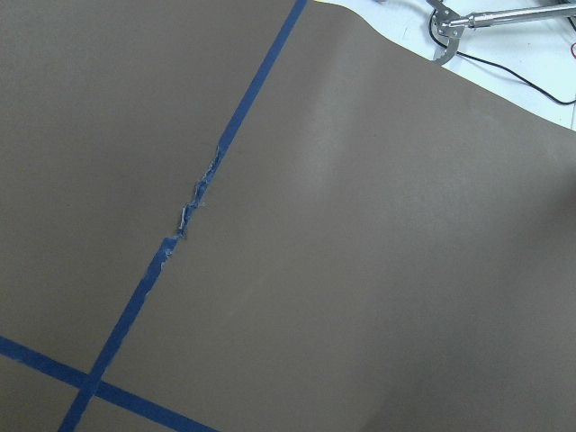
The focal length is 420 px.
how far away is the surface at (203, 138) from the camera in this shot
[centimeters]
35.7
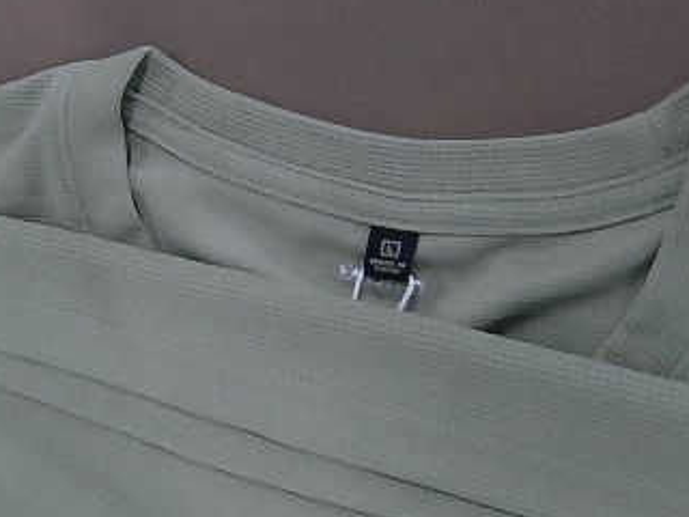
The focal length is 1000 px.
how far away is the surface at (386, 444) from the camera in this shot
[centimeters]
29.4
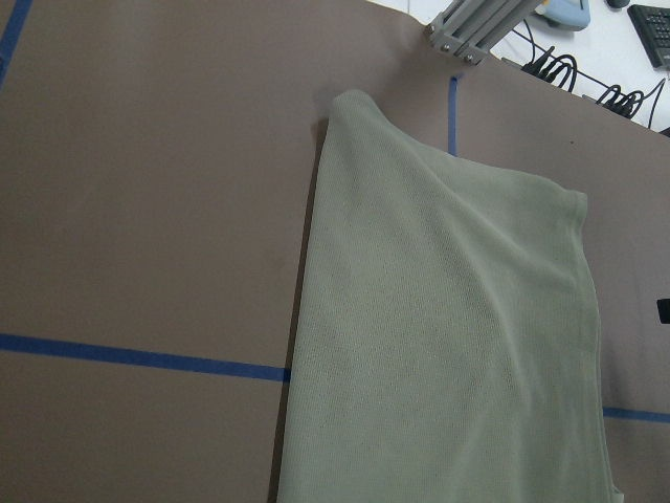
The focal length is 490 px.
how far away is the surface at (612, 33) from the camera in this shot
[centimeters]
94.0
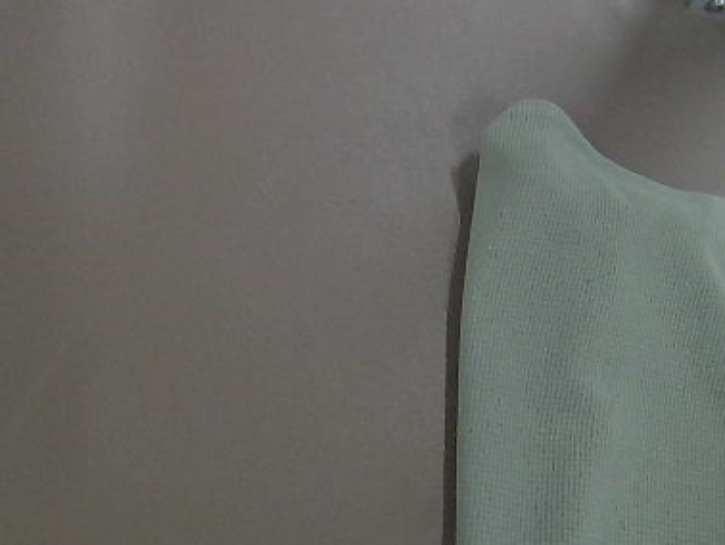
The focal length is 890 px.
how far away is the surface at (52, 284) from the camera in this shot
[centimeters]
31.7
